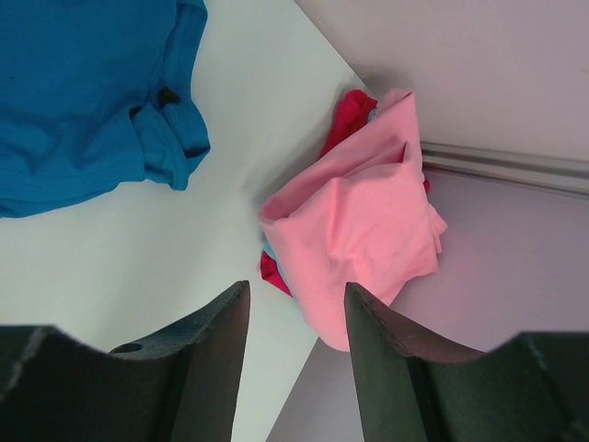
Input: 28 cm: is the pink t-shirt seen at 359,221 farther than that from the camera? True or false?
Output: true
Input: distance from the pink t-shirt seen at 359,221 to the spot at 322,14 (centimetres)? Tell me briefly.
Output: roughly 19.5 cm
Input: What's the straight distance from the spot at 371,29 over to the spot at 340,181 (centimetres)? Tell me briefly.
Output: Straight line: 13.6 cm.
Input: depth of the spot at 466,122
Measure in centimetres. Tell me briefly.
Output: Roughly 38.4 cm from the viewpoint.
